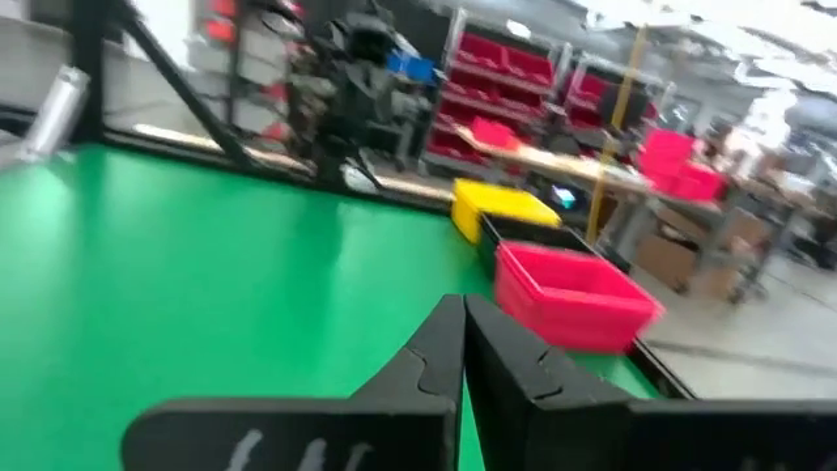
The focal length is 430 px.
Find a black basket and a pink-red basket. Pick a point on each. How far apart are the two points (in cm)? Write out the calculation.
Black basket: at (518, 230), depth ≈ 62.0 cm
Pink-red basket: at (597, 314), depth ≈ 41.9 cm
Offset across the image ≈ 9.2 cm
Depth offset = 62.0 − 41.9 = 20.1 cm
Straight-line distance = √(offset across the image² + depth offset²) = √(9.2² + 20.1²) = 22.1 cm
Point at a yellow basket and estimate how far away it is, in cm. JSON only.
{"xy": [472, 191], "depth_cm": 70.8}
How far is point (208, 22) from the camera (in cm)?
224.9
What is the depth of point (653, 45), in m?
4.014
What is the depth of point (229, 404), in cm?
3.5
